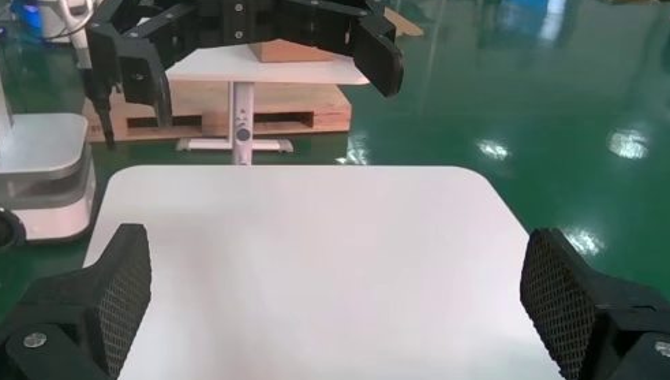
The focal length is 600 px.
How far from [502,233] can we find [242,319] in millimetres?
375

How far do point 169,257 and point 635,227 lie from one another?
2203mm

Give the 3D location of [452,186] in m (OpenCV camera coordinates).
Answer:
(0.176, -0.004, 0.912)

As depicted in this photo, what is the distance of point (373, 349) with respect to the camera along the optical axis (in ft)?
2.048

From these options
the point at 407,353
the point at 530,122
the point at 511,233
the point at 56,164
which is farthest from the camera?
the point at 530,122

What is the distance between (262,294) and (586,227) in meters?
2.040

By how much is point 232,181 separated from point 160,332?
322 millimetres

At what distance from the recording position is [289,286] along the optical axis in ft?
2.313

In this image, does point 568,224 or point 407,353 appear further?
point 568,224

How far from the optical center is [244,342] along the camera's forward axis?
62.6 centimetres

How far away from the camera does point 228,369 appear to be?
593 mm

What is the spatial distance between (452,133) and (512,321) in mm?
2466

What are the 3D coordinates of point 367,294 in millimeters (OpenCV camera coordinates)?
(37, 123, 697)

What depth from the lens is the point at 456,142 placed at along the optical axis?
297.3 centimetres

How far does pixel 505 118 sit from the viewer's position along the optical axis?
10.547 ft

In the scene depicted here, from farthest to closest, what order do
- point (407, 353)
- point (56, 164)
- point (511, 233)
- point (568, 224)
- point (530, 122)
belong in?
point (530, 122), point (568, 224), point (56, 164), point (511, 233), point (407, 353)

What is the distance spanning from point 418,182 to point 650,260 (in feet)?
5.655

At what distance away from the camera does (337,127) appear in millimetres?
3032

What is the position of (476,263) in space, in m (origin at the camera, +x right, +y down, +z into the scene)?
(0.177, 0.092, 0.755)

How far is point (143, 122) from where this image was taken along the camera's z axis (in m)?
2.753

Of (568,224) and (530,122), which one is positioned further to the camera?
(530,122)

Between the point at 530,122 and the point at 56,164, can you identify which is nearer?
the point at 56,164

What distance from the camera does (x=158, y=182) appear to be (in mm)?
893
